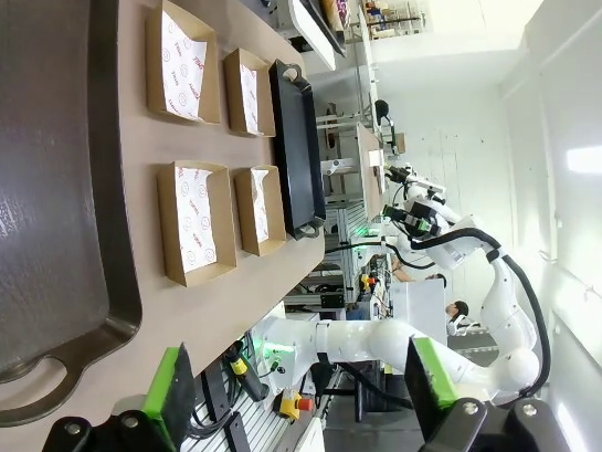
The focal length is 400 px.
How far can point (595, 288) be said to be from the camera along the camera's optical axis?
265.1cm

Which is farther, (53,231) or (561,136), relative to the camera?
(561,136)

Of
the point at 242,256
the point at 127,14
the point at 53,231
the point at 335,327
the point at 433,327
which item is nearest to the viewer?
the point at 53,231

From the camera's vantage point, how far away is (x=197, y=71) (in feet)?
1.70

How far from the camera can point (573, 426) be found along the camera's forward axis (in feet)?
9.02

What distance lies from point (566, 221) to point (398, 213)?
318.3cm

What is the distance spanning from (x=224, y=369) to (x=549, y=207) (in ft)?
12.48

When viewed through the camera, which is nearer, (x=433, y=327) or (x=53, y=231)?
(x=53, y=231)

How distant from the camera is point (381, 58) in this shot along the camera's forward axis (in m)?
4.15

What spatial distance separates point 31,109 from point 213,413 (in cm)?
68.0

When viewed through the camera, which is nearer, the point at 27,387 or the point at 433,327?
the point at 27,387

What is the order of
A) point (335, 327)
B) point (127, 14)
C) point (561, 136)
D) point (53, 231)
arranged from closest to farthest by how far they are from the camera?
point (53, 231)
point (127, 14)
point (335, 327)
point (561, 136)

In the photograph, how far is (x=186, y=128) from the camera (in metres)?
0.50

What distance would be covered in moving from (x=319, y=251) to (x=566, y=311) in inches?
132.20

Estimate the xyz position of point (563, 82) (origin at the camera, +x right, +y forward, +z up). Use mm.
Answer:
(2419, 2961, 1318)

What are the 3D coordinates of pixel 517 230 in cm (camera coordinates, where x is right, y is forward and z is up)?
(250.5, 417.6, -5.9)

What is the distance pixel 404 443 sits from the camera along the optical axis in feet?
12.31

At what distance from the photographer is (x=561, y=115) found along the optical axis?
3.11 meters

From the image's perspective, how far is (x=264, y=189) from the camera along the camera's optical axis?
74.3cm

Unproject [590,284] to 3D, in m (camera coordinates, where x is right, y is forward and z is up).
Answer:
(2.451, 2.749, -0.509)

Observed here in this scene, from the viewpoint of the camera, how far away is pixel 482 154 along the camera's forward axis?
14.073ft

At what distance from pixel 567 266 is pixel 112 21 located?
4012 mm

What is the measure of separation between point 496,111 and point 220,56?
4.39m
